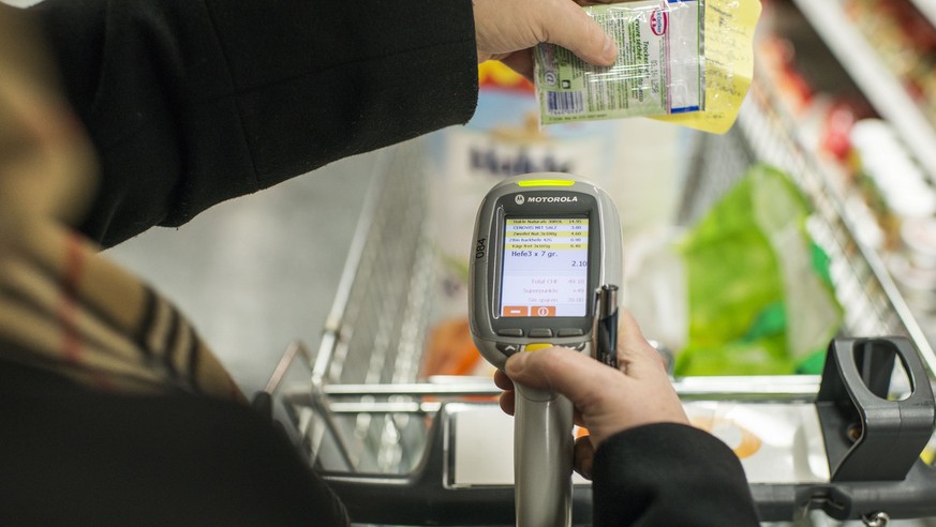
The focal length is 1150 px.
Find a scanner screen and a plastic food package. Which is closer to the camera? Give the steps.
Scanner screen: pixel (545, 267), depth ≈ 63.8 cm
Plastic food package: pixel (741, 286), depth ≈ 100.2 cm
Compare the depths: 63.8 < 100.2
Closer to the camera: scanner screen
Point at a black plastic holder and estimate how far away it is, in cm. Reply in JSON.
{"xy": [871, 410], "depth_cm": 62.2}
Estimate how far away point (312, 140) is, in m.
0.659
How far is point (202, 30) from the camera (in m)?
0.617
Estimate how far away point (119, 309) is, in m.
0.425
